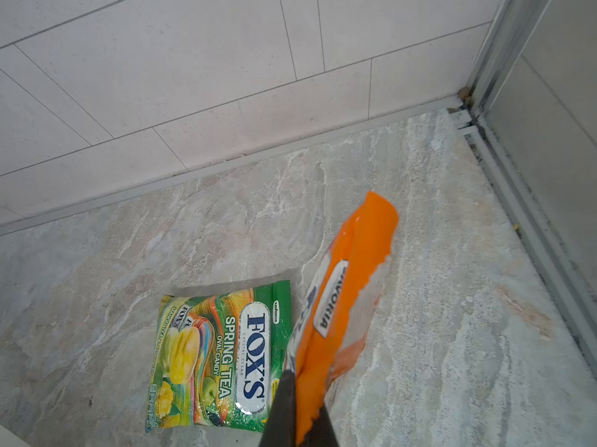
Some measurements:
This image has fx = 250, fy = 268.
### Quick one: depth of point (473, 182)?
Maybe 0.308 m.

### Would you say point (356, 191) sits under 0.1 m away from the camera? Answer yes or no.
no

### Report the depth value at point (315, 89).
Maybe 0.354 m.

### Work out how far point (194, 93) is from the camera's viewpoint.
Roughly 0.333 m from the viewpoint.

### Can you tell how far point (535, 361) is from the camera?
Roughly 0.222 m from the viewpoint.

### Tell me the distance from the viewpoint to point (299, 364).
About 0.079 m.

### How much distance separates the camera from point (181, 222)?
Approximately 0.369 m.

